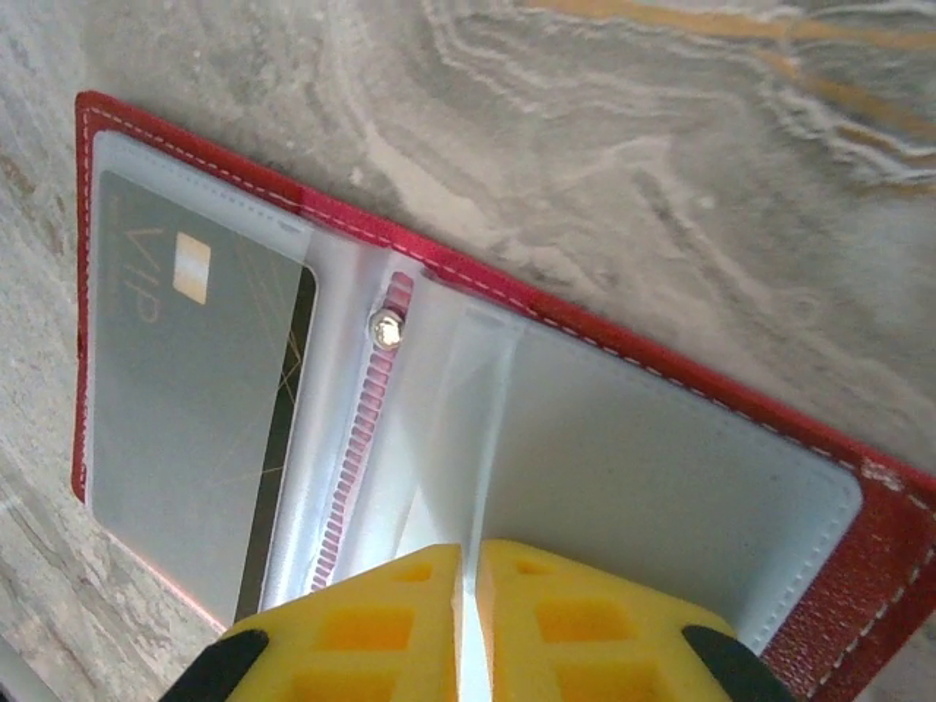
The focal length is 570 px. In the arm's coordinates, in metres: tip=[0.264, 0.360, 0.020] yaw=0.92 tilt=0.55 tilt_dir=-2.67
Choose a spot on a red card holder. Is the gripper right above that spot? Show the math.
Red card holder: at (869, 595)
Where the gripper would land: (491, 551)
Gap right in the image ≈ 0.054 m
Gap up in the image ≈ 0.011 m (measured parallel to the ground, though from here the point appears below the landing spot)
Image right, in the arm's axes = (cos(yaw), sin(yaw)) = (cos(0.92), sin(0.92)) = (0.606, 0.796)
Image up, in the arm's axes = (-sin(yaw), cos(yaw)) = (-0.796, 0.606)
Move = gap right × image right + gap up × image up = 0.054 × (0.606, 0.796) + 0.011 × (-0.796, 0.606) = (0.024, 0.050) m
New position = tip + move = (0.264, 0.360) + (0.024, 0.050) = (0.288, 0.410) m
Length of the move = √(0.024² + 0.050²) = 0.055 m
Lined up (within 0.02 m)? 0.055 ≥ 0.02, so no
